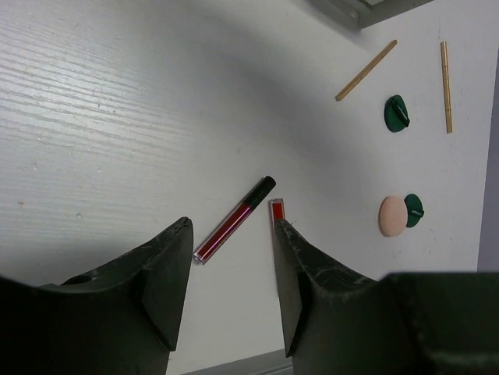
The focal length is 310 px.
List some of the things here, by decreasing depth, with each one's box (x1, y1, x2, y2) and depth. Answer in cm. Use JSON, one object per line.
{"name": "wooden stick", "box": [441, 41, 453, 134], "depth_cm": 51.1}
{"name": "beige oval disc", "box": [379, 196, 408, 237], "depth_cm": 43.2}
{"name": "wooden stick", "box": [336, 40, 398, 102], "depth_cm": 38.7}
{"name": "red and black marker", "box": [193, 176, 276, 264], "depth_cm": 26.5}

